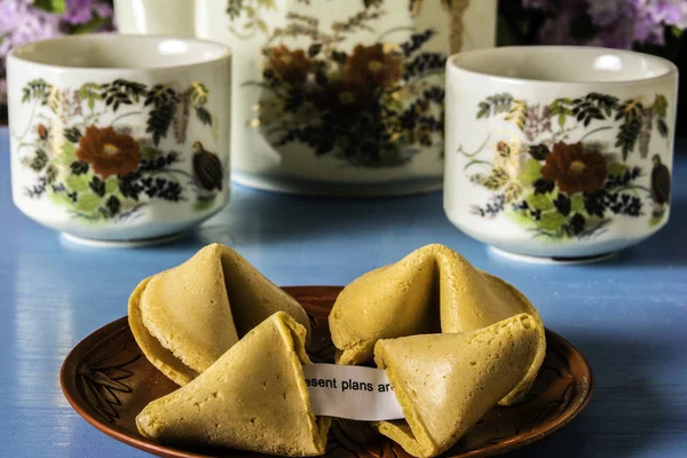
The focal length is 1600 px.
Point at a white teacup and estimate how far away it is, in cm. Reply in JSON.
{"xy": [559, 148], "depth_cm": 52.4}
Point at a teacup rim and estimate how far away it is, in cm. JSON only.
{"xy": [550, 81], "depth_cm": 52.9}
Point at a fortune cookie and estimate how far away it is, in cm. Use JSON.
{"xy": [427, 307], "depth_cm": 45.2}
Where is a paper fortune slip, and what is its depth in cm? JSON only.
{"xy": [352, 393], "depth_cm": 41.9}
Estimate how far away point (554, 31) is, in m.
0.69
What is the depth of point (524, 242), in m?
0.54
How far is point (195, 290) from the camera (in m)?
0.44
